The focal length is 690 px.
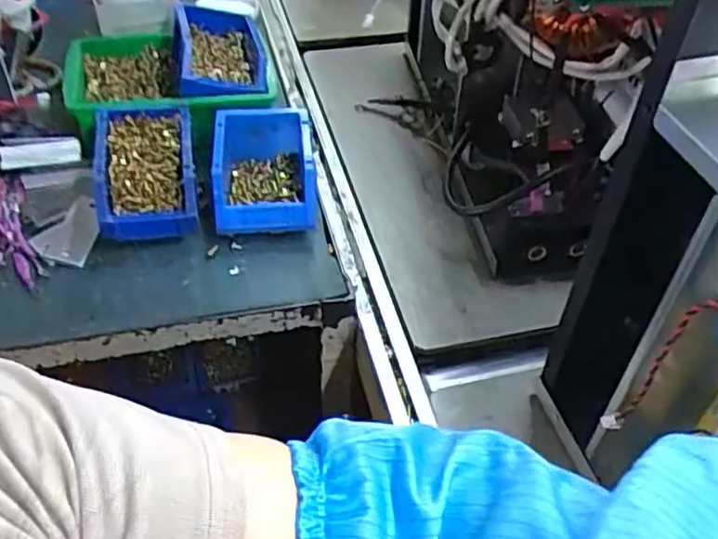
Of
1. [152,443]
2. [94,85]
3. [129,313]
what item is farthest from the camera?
[94,85]

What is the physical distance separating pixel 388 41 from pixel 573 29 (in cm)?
47.6

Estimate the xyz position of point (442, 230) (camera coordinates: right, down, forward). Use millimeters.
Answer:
(98, -45, 808)

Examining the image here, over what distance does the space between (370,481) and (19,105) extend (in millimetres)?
783

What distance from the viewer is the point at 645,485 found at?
0.241 meters

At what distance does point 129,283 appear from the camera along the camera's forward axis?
0.693m

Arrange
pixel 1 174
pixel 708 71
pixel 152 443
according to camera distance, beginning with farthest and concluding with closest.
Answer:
pixel 1 174 → pixel 708 71 → pixel 152 443

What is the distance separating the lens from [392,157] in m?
0.911

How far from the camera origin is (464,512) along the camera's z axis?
260mm

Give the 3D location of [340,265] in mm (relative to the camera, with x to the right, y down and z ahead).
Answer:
(-20, -4, 727)

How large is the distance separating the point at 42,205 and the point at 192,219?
172 mm

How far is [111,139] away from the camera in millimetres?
733

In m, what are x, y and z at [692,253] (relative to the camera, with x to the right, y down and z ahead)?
(0.195, -0.010, 0.402)

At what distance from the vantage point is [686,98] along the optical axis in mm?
420

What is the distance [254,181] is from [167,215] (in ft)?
0.398

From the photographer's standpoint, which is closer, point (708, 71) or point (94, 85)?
point (708, 71)

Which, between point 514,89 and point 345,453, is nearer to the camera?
point 345,453

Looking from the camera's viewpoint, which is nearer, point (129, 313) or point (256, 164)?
point (129, 313)

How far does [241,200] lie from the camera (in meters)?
0.770

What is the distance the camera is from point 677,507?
238 millimetres

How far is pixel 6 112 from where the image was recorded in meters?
0.842

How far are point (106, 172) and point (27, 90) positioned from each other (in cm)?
25.2

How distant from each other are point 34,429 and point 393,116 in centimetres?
79.7
